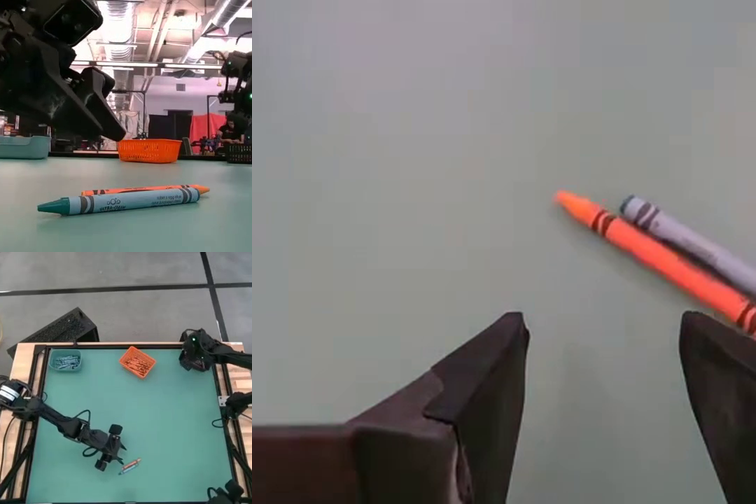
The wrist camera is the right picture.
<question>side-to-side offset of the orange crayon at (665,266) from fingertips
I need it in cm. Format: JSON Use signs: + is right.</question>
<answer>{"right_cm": 2.8}</answer>
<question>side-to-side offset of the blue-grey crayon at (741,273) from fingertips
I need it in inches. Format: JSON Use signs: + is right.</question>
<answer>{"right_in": 2.1}</answer>
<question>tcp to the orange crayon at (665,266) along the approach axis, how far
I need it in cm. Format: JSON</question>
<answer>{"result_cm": 6.1}</answer>
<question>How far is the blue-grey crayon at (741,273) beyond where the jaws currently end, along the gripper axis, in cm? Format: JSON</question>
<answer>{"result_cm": 5.3}</answer>
